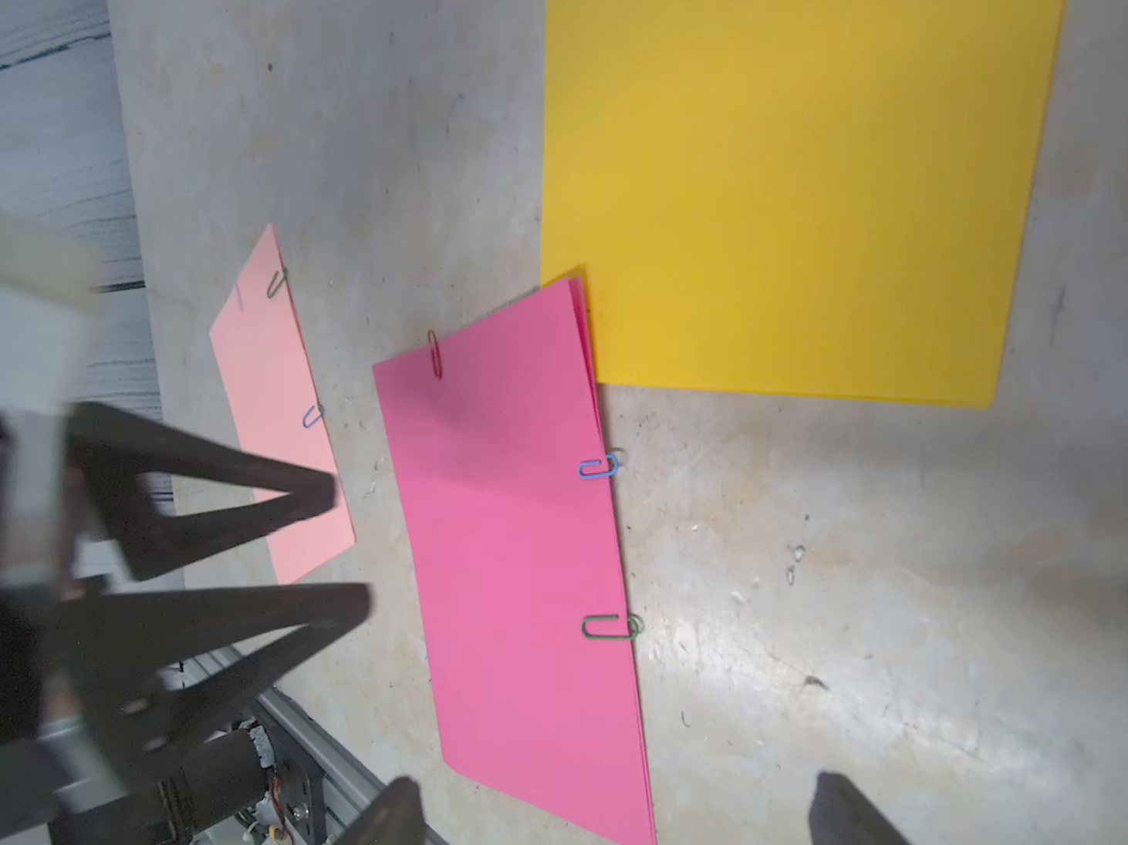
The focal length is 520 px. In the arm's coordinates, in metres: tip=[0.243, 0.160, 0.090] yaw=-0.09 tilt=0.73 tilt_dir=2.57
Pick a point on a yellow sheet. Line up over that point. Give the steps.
Yellow sheet: pixel (791, 156)
Going straight down, the gripper lands at: (788, 641)
Error right in the picture: about -0.004 m
Error up in the picture: about 0.126 m
Picture right, in the arm's axes = (cos(yaw), sin(yaw)) = (cos(-0.09), sin(-0.09)) = (0.996, -0.090)
Picture up, in the arm's axes = (-sin(yaw), cos(yaw)) = (0.090, 0.996)
Move = error right * picture right + error up * picture up = -0.004 * (0.996, -0.090) + 0.126 * (0.090, 0.996) = (0.007, 0.126) m
Target = tip + move = (0.243, 0.160) + (0.007, 0.126) = (0.250, 0.286) m
Distance to move = sqrt(0.007^2 + 0.126^2) = 0.126 m
Lined up already (within 0.02 m)? 0.126 >= 0.02, so no
